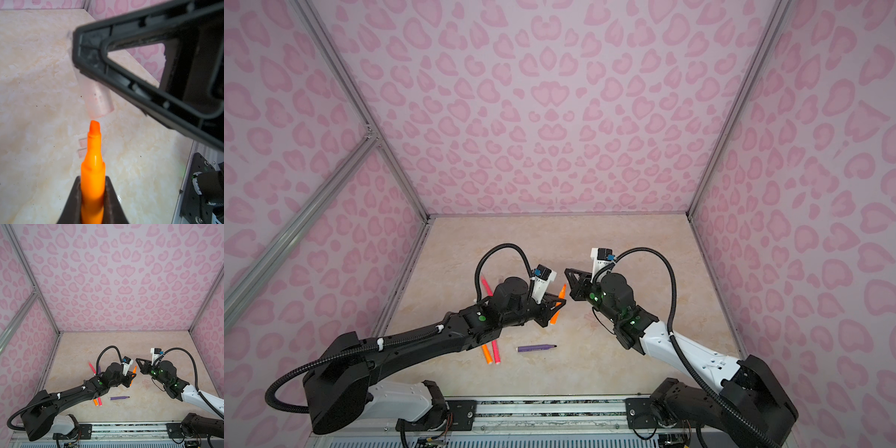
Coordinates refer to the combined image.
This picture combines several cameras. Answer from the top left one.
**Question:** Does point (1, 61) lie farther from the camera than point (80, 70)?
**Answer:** Yes.

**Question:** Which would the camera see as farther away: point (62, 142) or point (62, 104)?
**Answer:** Point (62, 104).

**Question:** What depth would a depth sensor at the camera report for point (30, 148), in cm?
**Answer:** 21.5 cm.

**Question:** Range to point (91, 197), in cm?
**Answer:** 6.5 cm.

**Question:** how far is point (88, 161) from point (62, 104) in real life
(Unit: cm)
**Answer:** 25.5 cm.

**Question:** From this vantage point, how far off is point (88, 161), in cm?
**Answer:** 6.8 cm.

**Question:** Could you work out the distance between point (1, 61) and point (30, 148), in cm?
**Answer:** 21.9 cm.

